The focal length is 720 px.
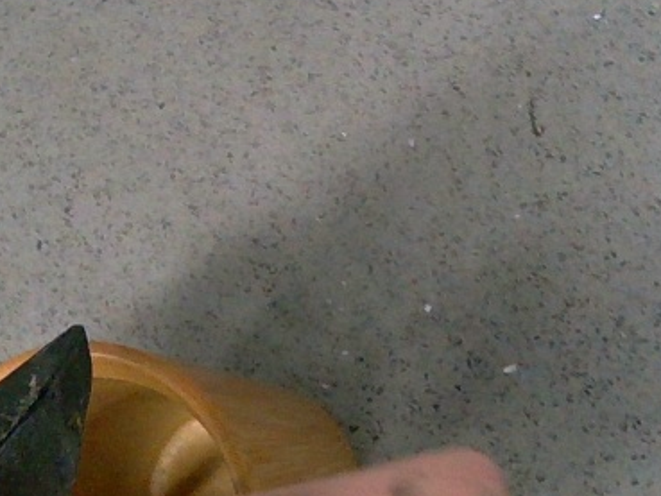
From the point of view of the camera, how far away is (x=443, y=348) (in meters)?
0.265

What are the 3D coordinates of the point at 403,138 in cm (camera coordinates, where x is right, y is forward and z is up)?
(3.0, 28.8, 4.5)

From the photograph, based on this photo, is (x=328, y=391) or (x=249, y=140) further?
(x=249, y=140)

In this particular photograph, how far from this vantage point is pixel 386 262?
0.276 meters

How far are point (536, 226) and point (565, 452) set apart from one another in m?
0.080

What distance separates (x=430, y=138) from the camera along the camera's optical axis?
286 millimetres

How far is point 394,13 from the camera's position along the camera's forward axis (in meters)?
0.304

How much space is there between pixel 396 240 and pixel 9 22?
8.84 inches

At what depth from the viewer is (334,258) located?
0.281 m

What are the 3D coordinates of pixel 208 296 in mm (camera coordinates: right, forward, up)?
(-49, 286, -19)

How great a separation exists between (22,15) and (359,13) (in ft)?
0.558

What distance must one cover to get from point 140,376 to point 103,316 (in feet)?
0.493

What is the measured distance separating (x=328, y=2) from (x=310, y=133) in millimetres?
64

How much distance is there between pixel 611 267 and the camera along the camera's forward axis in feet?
0.856

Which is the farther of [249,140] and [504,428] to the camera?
[249,140]

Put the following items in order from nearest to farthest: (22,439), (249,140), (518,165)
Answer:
(22,439) < (518,165) < (249,140)

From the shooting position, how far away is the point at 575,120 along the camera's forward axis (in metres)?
0.277

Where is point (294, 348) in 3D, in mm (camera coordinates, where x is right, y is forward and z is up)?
(-14, 275, -38)

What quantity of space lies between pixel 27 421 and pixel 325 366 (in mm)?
193

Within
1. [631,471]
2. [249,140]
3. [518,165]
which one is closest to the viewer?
[631,471]

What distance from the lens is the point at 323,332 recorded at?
0.274m

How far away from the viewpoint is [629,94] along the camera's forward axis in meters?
0.275

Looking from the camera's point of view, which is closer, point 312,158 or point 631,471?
point 631,471
